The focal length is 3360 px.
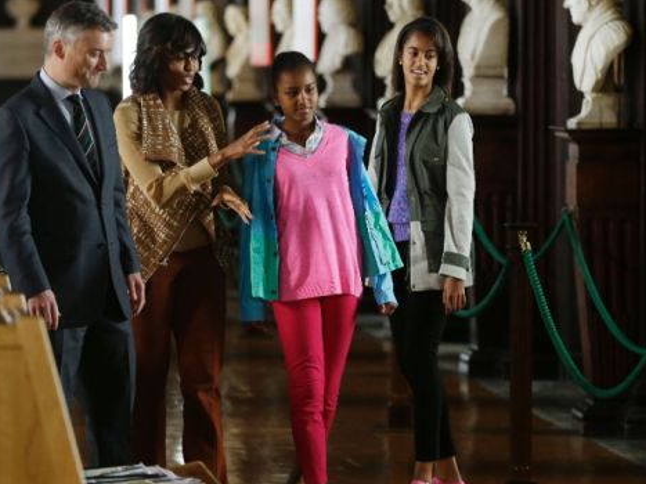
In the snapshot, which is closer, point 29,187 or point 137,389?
point 29,187

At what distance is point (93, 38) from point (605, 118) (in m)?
6.78

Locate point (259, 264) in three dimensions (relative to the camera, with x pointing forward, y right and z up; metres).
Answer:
(10.95, -0.21, -0.07)

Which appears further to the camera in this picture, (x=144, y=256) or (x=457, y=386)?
(x=457, y=386)

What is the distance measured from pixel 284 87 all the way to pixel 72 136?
4.94 feet

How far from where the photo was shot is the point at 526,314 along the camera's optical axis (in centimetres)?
1221

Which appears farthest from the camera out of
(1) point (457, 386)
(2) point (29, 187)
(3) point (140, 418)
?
(1) point (457, 386)

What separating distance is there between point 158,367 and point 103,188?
1.65m

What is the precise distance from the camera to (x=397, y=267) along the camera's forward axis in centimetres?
1128

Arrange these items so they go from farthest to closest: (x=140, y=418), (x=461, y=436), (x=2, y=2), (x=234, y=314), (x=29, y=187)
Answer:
(x=2, y=2), (x=234, y=314), (x=461, y=436), (x=140, y=418), (x=29, y=187)

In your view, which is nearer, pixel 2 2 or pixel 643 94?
pixel 643 94

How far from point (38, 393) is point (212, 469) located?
6.39 metres

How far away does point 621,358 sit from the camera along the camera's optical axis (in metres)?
15.8

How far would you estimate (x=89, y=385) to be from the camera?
32.6ft

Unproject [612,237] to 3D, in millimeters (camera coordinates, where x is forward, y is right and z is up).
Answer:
(15971, 1377, 23)

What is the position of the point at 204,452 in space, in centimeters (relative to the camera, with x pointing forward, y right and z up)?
(1139, -40, -72)

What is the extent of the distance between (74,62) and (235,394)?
319 inches

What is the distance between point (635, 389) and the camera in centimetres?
1547

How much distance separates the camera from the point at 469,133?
1183 cm

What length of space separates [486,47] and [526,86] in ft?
1.03

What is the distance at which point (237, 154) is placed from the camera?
10396mm

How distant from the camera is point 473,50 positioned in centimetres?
1879

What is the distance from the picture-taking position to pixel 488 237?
64.5 ft
